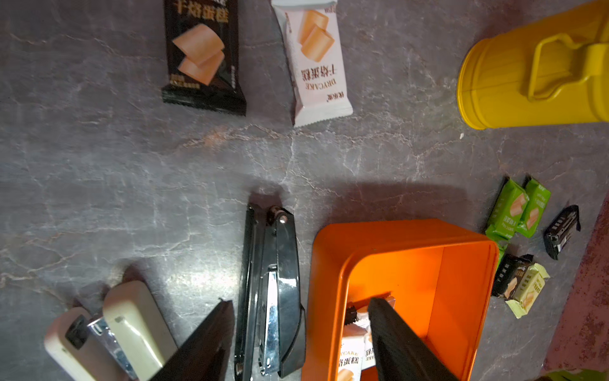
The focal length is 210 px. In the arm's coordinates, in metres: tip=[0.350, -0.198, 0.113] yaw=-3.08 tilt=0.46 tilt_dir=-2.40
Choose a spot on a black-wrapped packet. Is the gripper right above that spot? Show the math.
Black-wrapped packet: at (204, 55)
Where the gripper would land: (267, 242)
Offset right in the image ≈ -0.034 m
Offset up in the image ≈ 0.121 m
Image right, in the arm's axes = (cos(yaw), sin(yaw)) = (cos(-3.08), sin(-3.08)) = (-0.998, -0.062)
Image up, in the arm's axes = (-sin(yaw), cos(yaw)) = (0.062, -0.998)
Move = offset right · image right + offset up · image up = -0.034 · (-0.998, -0.062) + 0.121 · (0.062, -0.998) = (0.041, -0.119) m
Goal = tip + move = (0.350, -0.198) + (0.041, -0.119) = (0.391, -0.317) m
Length of the move = √(0.041² + (-0.119)²) = 0.126 m
Lined up (within 0.02 m)? 0.126 ≥ 0.02, so no
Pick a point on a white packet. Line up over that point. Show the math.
White packet: at (313, 62)
Where the gripper would land: (267, 242)
Offset right in the image ≈ 0.043 m
Offset up in the image ≈ 0.127 m
Image right, in the arm's axes = (cos(yaw), sin(yaw)) = (cos(-3.08), sin(-3.08)) = (-0.998, -0.062)
Image up, in the arm's axes = (-sin(yaw), cos(yaw)) = (0.062, -0.998)
Move = offset right · image right + offset up · image up = 0.043 · (-0.998, -0.062) + 0.127 · (0.062, -0.998) = (-0.035, -0.129) m
Goal = tip + move = (0.350, -0.198) + (-0.035, -0.129) = (0.315, -0.327) m
Length of the move = √((-0.035)² + (-0.129)²) = 0.134 m
Lined up to begin with (within 0.02 m)? 0.134 ≥ 0.02, so no
